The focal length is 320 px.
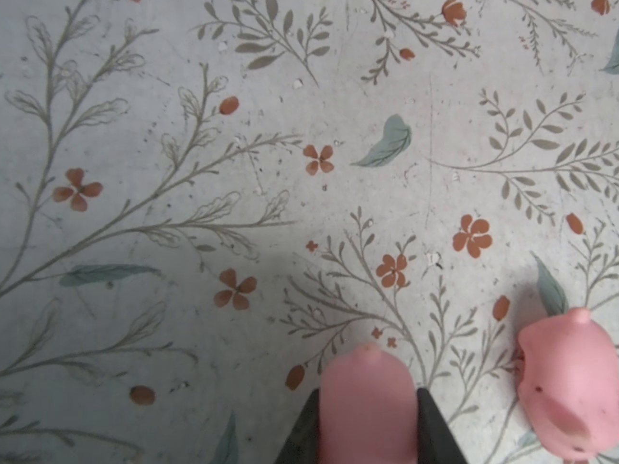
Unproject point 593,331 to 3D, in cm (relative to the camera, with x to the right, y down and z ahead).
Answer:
(9.6, 3.2, 9.4)

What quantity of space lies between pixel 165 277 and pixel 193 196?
28 mm

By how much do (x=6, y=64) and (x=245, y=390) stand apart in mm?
136

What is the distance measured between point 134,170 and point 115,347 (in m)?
0.057

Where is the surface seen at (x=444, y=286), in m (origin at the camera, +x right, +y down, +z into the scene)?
(0.053, 0.020, 0.120)

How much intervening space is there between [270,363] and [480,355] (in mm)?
80

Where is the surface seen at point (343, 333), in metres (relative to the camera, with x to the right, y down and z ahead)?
(0.014, 0.035, 0.120)

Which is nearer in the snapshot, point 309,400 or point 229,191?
point 309,400

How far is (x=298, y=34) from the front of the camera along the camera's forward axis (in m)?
0.132

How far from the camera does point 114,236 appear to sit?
126mm

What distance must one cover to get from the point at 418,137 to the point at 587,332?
0.090 meters

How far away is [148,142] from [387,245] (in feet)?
0.311

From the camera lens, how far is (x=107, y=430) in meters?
0.120

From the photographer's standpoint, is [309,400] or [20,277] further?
[20,277]

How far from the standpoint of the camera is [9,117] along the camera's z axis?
0.131 meters

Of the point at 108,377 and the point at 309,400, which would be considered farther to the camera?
the point at 108,377

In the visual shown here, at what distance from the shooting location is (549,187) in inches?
4.82

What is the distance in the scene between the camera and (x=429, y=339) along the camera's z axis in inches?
4.65

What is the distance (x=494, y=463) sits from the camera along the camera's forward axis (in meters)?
0.113

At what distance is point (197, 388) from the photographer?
12.0cm

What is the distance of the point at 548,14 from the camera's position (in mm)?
130
